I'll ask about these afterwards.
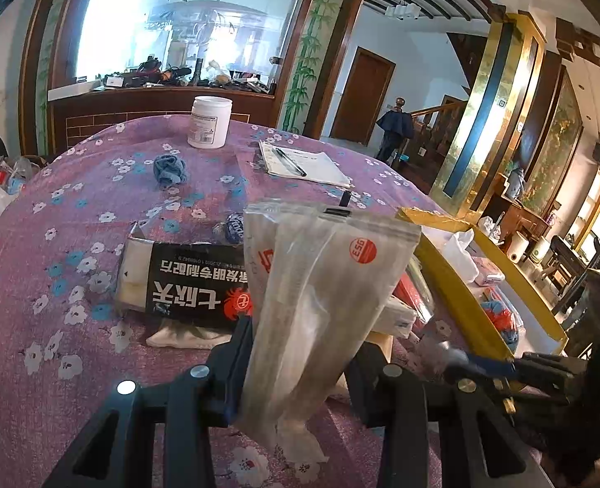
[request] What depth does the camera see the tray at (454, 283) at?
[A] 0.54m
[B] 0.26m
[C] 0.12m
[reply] B
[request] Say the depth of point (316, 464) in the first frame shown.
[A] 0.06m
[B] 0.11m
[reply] B
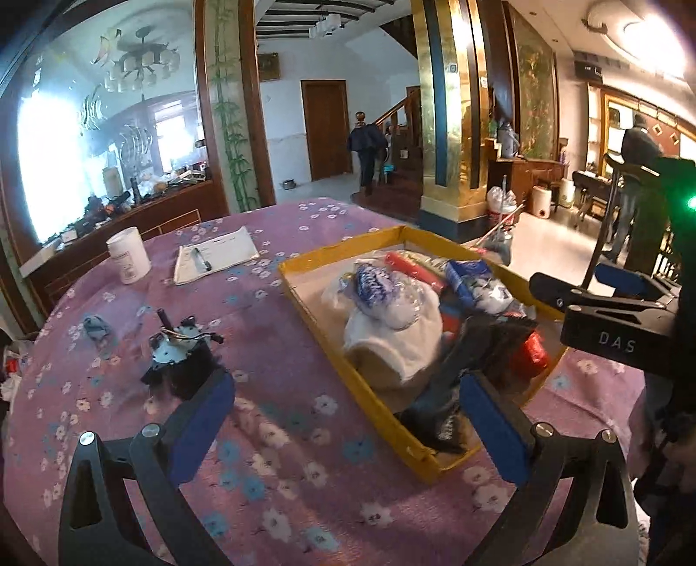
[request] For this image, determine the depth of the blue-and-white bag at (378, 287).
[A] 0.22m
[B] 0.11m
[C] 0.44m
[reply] A
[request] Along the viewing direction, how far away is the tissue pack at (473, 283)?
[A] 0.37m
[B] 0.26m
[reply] B
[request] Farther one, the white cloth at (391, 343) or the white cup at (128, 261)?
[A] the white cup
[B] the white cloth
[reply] A
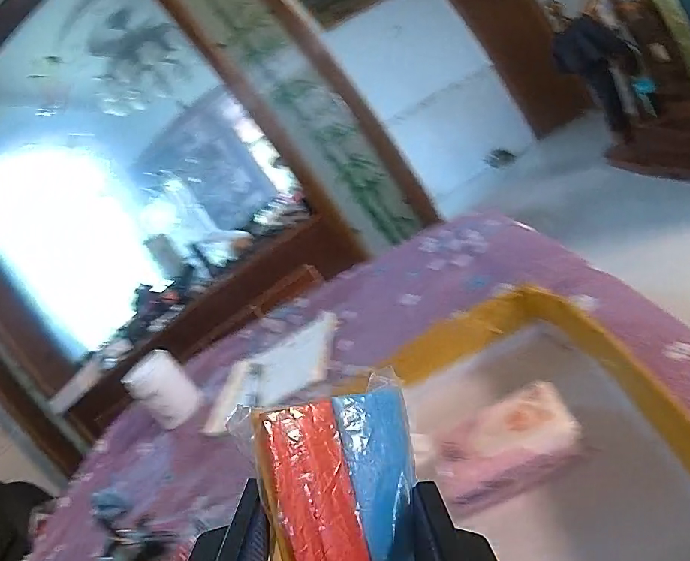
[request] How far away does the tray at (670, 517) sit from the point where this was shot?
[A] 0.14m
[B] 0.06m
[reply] A
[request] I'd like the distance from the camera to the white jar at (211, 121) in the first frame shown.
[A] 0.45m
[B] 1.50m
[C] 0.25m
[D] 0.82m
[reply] A
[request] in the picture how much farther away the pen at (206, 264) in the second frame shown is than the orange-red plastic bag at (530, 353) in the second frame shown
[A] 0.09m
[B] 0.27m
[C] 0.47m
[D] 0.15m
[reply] B
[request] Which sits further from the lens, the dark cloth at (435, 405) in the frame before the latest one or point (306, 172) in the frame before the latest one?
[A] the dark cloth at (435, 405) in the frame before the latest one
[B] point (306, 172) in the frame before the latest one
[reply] B
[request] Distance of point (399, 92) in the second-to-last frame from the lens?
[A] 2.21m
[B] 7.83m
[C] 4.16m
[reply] C
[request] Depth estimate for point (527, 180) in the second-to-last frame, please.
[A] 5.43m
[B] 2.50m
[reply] B
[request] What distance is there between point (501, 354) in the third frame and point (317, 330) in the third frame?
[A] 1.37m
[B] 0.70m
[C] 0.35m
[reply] C
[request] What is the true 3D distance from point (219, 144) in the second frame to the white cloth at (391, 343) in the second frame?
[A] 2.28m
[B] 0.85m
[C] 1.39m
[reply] C
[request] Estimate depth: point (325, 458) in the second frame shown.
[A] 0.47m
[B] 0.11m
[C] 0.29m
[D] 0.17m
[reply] D
